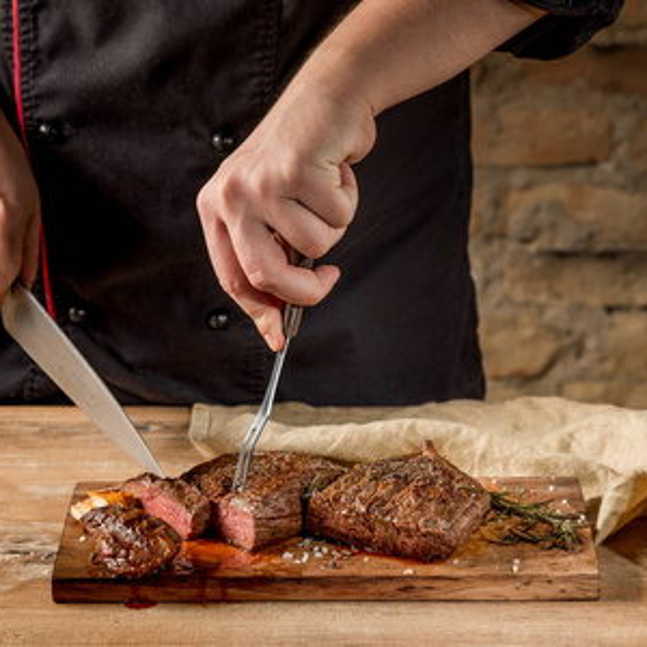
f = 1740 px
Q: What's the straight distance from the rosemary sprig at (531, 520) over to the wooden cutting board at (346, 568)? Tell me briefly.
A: 0.14 m
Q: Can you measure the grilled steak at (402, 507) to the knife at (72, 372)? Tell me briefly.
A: I'd say 0.27 m.
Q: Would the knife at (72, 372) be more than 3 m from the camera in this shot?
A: No
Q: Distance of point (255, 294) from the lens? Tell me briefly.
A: Estimated at 1.22 m.
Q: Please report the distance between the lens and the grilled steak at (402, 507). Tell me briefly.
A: Roughly 1.17 m.
